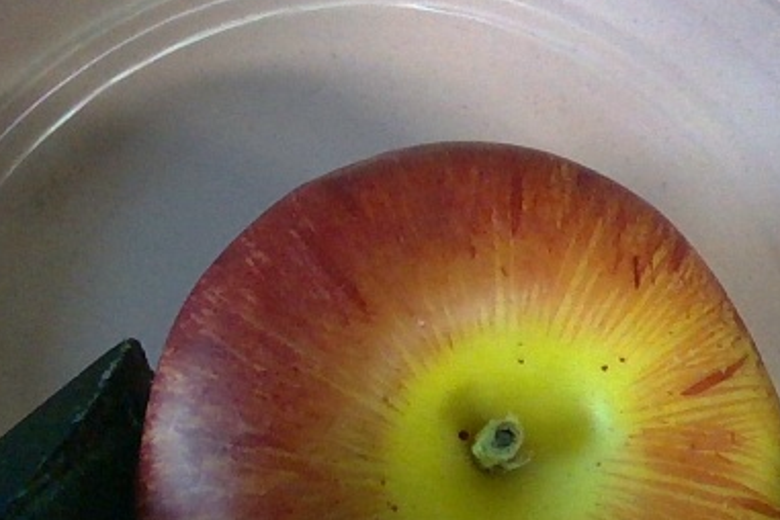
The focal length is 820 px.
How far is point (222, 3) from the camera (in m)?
0.15
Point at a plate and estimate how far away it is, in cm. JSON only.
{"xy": [1, 197], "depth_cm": 13.9}
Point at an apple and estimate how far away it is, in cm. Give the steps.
Position in the image: (469, 418)
Opposite edges: (150, 400), (778, 400)
Apparent size = 778 − 150 = 628 px
Physical size ≈ 6.4 cm
Depth = focal length × physical size ÷ apparent size = 820 × 6.4 ÷ 628 = 8.4 cm
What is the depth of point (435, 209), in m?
0.08
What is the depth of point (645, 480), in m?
0.08
